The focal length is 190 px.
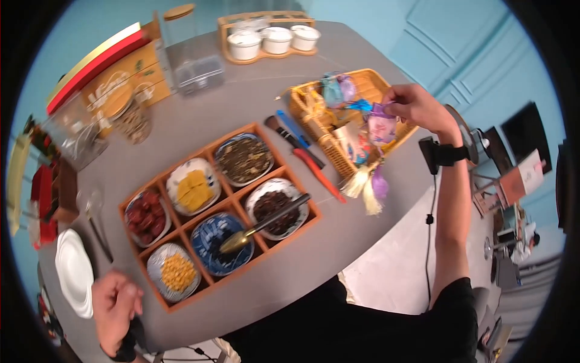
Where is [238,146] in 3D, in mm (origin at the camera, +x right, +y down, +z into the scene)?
(-88, -69, 316)

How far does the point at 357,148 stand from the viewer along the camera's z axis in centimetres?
38.9

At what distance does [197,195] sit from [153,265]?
0.503 feet

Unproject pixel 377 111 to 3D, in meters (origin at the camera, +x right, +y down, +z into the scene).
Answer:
(0.156, -0.130, 0.277)

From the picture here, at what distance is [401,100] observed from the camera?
26.5cm

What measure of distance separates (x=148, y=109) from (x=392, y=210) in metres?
0.64

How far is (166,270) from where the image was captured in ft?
0.82

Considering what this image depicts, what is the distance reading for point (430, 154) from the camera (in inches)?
10.36

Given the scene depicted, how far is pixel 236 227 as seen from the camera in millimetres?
300

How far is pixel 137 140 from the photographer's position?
31.7 centimetres

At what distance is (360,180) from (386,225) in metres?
0.14

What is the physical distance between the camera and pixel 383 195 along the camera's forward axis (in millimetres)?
392

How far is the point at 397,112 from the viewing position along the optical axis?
0.25m

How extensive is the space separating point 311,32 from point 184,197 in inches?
24.23

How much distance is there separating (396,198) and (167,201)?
1.612 ft

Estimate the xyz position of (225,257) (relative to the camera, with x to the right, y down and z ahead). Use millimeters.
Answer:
(-105, 119, 283)

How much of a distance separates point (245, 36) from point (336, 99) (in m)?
0.32

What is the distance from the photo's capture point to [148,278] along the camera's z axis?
21.2 cm
